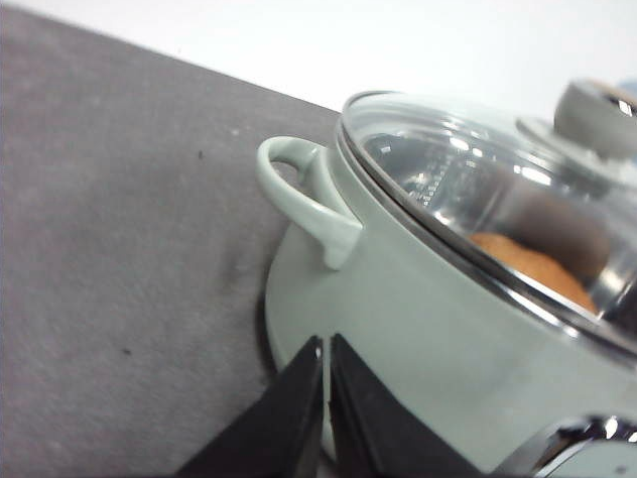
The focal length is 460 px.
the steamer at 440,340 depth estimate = 6.4 inches
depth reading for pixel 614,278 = 12.1 inches
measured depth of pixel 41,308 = 9.9 inches
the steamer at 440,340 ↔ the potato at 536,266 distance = 4.9 inches
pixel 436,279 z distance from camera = 6.3 inches
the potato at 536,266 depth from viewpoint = 10.1 inches
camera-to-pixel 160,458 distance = 8.2 inches
